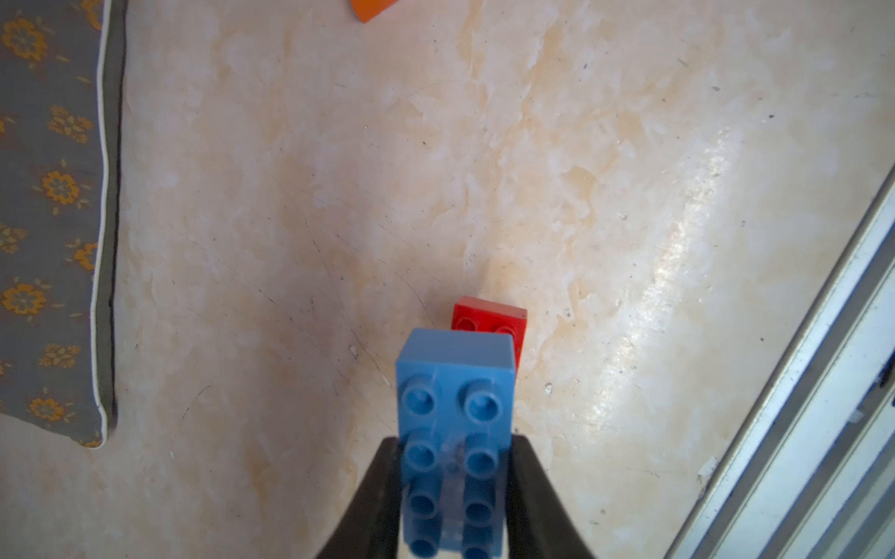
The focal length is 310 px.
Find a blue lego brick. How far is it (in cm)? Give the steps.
Pixel: (455, 367)
Opposite edges: (401, 441), (509, 447)
Size in the image = sqrt((509 - 401)**2 + (447 - 441)**2) = 108 px
True size ~ 2.8 cm
Depth = focal length * true size / size in the image = 310 * 2.8 / 108 = 8.0 cm
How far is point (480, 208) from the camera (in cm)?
20.4
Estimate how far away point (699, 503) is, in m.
0.197
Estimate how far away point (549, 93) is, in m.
0.188
